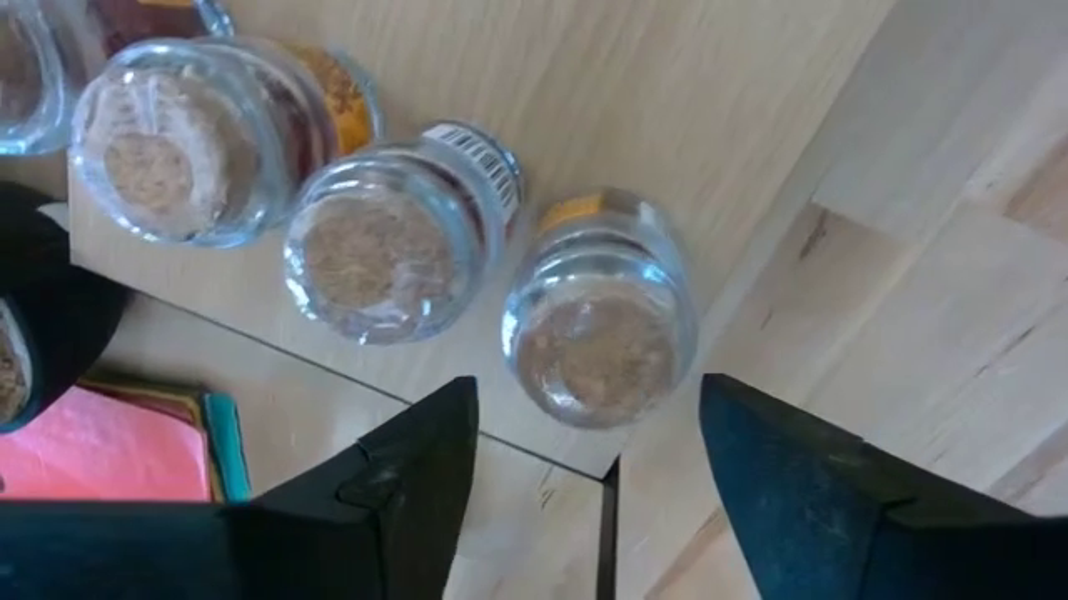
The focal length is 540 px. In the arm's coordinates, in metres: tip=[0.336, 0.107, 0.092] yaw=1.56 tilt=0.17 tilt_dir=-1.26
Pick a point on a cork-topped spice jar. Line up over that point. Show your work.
Cork-topped spice jar: at (217, 115)
Spot straight below the gripper: (587, 398)
Offset right in the picture ~ -0.065 m
Offset up in the picture ~ 0.054 m
Picture right, in the arm's axes = (cos(yaw), sin(yaw)) = (cos(1.56), sin(1.56)) = (0.011, 1.000)
Picture up, in the arm's axes = (-sin(yaw), cos(yaw)) = (-1.000, 0.011)
Move = offset right * picture right + offset up * picture up = -0.065 * (0.011, 1.000) + 0.054 * (-1.000, 0.011) = (-0.055, -0.064) m
Target = tip + move = (0.336, 0.107) + (-0.055, -0.064) = (0.281, 0.043) m
Distance to move = sqrt((-0.055)**2 + (-0.064)**2) = 0.084 m
Lined up before moving (within 0.02 m)? 0.084 >= 0.02, so no
